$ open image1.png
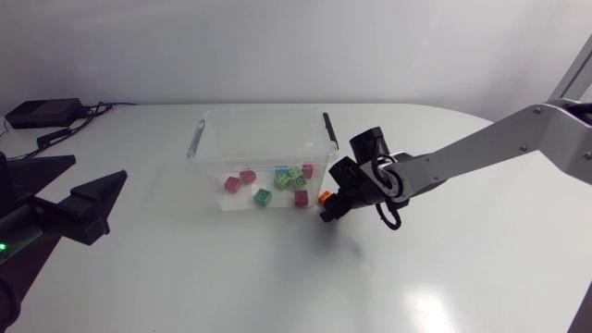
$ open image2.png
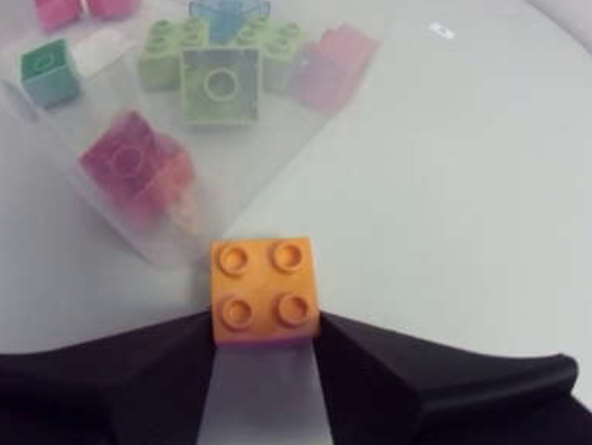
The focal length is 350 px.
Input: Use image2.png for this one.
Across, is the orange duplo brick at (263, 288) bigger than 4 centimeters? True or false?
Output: false
